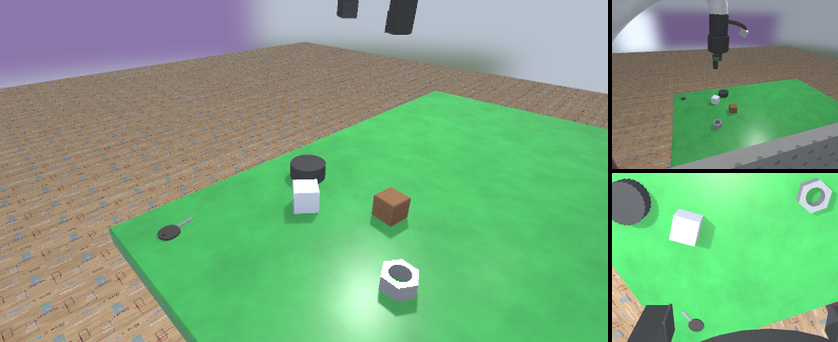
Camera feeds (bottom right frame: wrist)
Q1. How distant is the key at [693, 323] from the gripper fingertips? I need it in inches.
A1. 13.6 in

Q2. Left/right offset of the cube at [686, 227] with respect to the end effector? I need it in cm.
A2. left: 7.3 cm

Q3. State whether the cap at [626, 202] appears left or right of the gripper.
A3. left

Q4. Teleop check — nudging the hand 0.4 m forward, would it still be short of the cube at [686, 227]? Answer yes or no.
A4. no

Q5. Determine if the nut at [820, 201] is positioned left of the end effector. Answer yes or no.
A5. no

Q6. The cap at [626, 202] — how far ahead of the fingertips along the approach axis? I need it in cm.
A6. 23.7 cm

